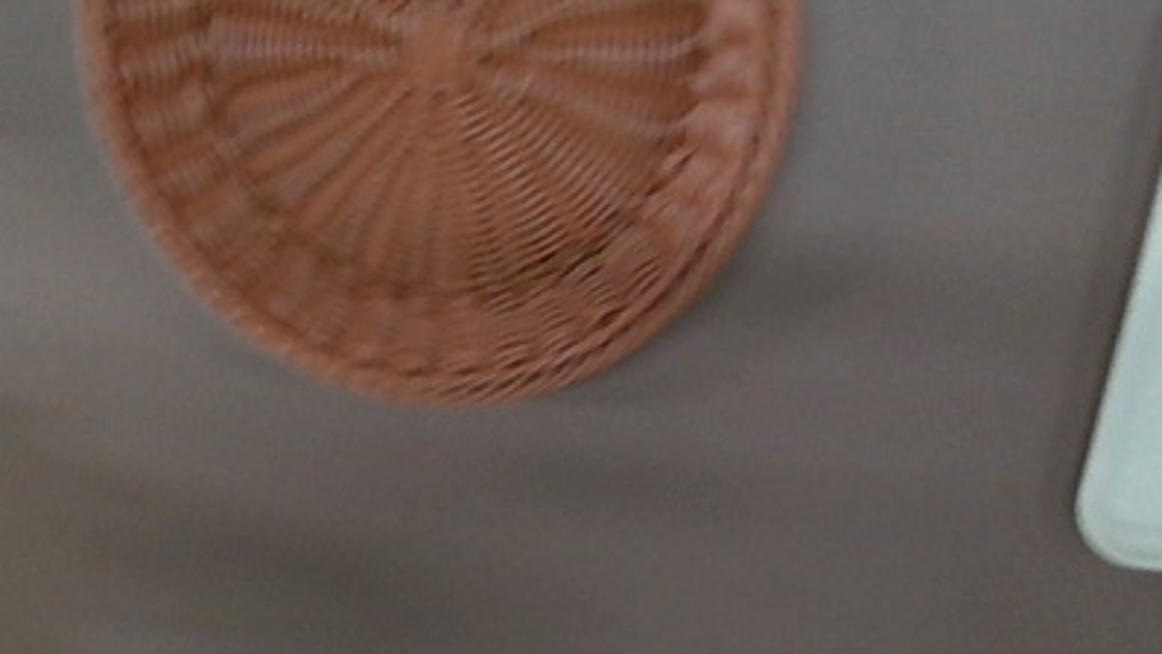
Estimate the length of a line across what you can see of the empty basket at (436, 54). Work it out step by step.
Physical span ~ 29.1 cm
Edge pixels: (89, 83), (795, 83)
Span in pixels = 795 - 89 = 706 px
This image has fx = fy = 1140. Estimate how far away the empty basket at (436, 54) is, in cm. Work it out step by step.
Distance from the camera = focal length * physical span / span in pixels = 1140 * 29.1 / 706 = 47.0 cm
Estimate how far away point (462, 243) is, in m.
0.520
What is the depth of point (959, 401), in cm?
51.8
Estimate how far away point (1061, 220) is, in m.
0.482
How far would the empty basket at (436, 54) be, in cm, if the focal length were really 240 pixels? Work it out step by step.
Distance from the camera = focal length * physical span / span in pixels = 240 * 29.1 / 706 = 9.9 cm
